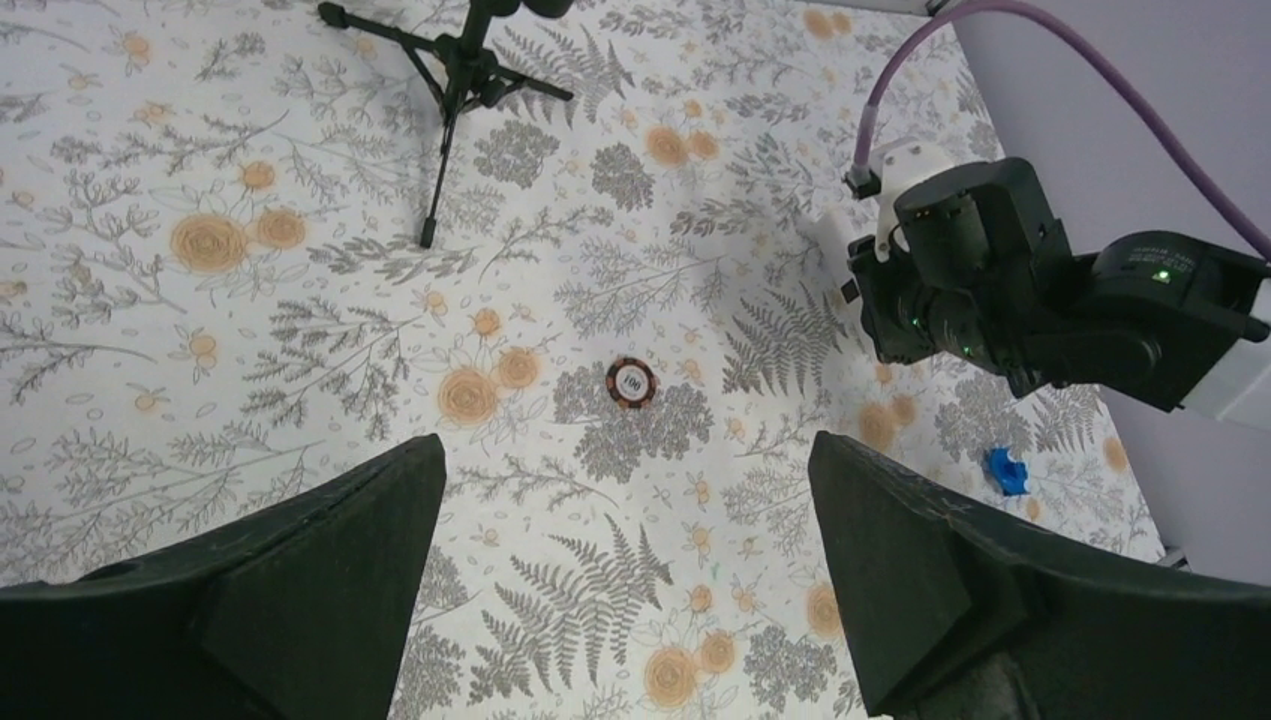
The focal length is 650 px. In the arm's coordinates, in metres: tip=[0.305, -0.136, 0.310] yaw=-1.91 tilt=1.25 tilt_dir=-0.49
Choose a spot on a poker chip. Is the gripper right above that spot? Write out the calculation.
Poker chip: at (628, 381)
Spot straight below the gripper: (434, 541)
Gap right in the image ~ 0.128 m
Gap up in the image ~ 0.121 m
Image right, in the arm's axes = (cos(yaw), sin(yaw)) = (cos(-1.91), sin(-1.91)) = (-0.333, -0.943)
Image up, in the arm's axes = (-sin(yaw), cos(yaw)) = (0.943, -0.333)
Move = gap right * image right + gap up * image up = 0.128 * (-0.333, -0.943) + 0.121 * (0.943, -0.333) = (0.071, -0.161) m
Target = tip + move = (0.305, -0.136) + (0.071, -0.161) = (0.376, -0.297) m
Distance to move = sqrt(0.071**2 + (-0.161)**2) = 0.176 m
Lined up (within 0.02 m)? 0.176 >= 0.02, so no
